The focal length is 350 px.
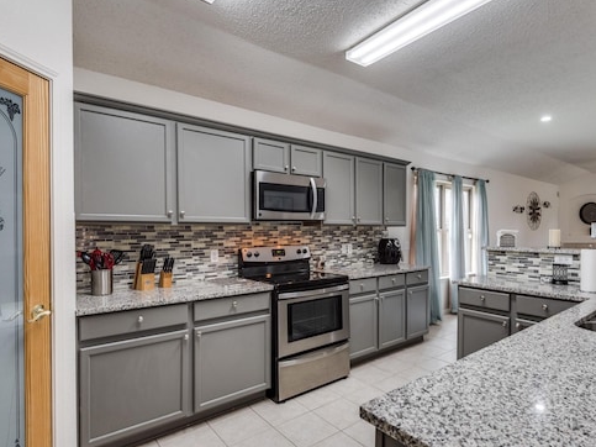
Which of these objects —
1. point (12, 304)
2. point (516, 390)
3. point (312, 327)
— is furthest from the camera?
point (312, 327)

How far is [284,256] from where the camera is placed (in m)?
3.43

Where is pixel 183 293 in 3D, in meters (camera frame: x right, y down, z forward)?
(-0.78, 0.48, 2.45)

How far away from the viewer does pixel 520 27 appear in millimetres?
2261

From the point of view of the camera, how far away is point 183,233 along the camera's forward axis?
2990mm

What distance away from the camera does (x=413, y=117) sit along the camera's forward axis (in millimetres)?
4042

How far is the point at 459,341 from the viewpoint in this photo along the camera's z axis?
2953 mm

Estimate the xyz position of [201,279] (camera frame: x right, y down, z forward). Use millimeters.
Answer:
(-811, 484, 3046)

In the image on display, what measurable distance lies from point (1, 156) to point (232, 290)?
57.0 inches

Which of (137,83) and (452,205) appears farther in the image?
(452,205)

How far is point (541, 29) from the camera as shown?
7.41ft

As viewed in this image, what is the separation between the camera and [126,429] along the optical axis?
2.14 metres

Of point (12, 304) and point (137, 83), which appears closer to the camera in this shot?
point (12, 304)

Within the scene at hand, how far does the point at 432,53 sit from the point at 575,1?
35.3 inches

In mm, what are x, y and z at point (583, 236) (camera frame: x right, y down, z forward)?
(6819, 310, 7897)

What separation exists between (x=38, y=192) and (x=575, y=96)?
449 centimetres

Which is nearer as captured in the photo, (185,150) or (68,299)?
(68,299)

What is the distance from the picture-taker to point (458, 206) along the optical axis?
5.33 metres

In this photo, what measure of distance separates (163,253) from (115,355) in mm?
930

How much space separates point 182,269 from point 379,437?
2395 mm

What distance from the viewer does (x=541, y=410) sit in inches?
32.7

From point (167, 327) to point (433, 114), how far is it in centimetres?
352

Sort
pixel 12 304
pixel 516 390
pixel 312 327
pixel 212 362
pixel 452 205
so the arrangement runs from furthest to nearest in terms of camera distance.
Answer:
pixel 452 205
pixel 312 327
pixel 212 362
pixel 12 304
pixel 516 390
